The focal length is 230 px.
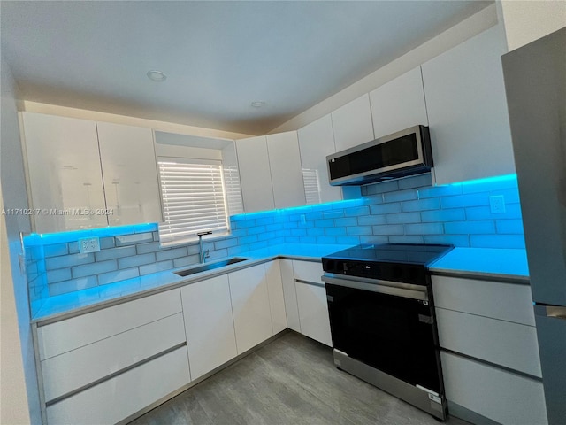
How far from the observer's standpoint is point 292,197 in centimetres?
253

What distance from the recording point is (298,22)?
54.2 inches

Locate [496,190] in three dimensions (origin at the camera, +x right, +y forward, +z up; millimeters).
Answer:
(1425, 1564, 145)

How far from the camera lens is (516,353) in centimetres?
113

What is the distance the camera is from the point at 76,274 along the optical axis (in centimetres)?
184

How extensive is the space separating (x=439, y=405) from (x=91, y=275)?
2.58 m

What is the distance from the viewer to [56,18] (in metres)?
1.14

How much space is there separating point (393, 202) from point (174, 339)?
212cm

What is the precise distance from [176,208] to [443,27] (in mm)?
2690

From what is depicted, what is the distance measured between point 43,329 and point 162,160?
160cm

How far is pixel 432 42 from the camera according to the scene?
5.65 ft

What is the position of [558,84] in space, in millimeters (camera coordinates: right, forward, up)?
(884, 752, 410)

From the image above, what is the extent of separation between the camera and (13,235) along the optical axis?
105 cm

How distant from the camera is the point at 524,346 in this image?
1.10 meters

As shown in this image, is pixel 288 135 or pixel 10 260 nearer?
pixel 10 260

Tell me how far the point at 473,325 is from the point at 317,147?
1.75 metres

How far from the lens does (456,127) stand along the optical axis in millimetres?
1446

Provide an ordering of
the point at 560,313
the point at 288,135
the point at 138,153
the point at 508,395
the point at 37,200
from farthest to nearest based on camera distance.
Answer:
the point at 288,135 > the point at 138,153 > the point at 37,200 > the point at 508,395 > the point at 560,313

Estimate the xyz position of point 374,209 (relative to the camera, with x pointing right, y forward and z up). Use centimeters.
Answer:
(88, 226, 3)

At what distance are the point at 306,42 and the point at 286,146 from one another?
1.10 metres

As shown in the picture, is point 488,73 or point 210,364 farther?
point 210,364

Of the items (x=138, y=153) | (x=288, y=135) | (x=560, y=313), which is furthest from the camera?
(x=288, y=135)

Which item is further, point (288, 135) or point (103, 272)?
point (288, 135)
